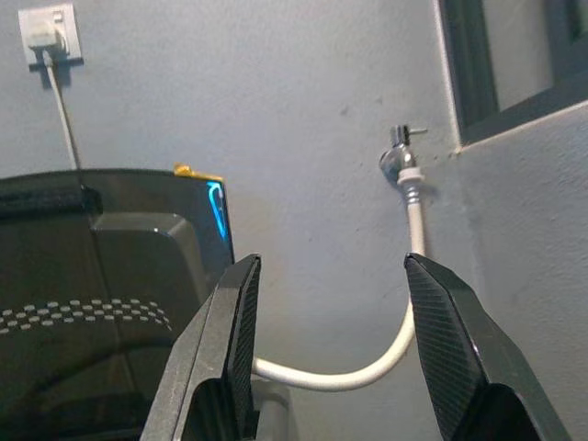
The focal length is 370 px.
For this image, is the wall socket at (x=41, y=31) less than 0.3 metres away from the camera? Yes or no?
No.
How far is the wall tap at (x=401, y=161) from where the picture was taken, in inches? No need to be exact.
21
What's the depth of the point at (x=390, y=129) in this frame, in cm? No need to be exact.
60
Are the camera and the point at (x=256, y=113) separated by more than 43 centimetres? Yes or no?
Yes.
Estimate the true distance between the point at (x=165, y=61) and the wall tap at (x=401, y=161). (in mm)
402
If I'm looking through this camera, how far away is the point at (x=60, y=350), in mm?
397
